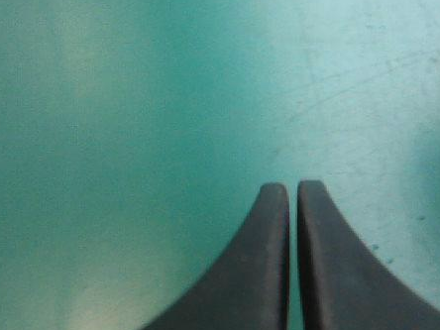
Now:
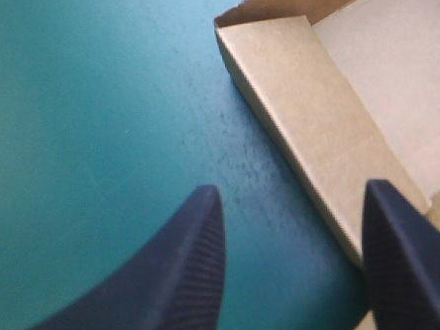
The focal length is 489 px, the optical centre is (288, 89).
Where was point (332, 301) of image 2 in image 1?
out of view
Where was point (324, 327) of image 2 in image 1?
out of view
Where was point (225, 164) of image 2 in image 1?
out of view
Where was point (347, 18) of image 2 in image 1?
out of view
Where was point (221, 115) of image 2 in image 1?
out of view
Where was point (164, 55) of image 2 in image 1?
out of view
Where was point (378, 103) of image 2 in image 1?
out of view
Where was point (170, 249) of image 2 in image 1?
on the gripper
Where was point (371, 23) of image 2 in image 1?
out of view
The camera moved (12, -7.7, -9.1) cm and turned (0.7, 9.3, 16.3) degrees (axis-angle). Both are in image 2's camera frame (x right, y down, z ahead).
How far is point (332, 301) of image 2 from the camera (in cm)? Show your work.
Match in image 1: out of view, so can't triangulate
Depth by eye ≈ 37.3 cm
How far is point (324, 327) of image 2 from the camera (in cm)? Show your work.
Match in image 1: out of view, so can't triangulate
Depth by eye ≈ 36.8 cm
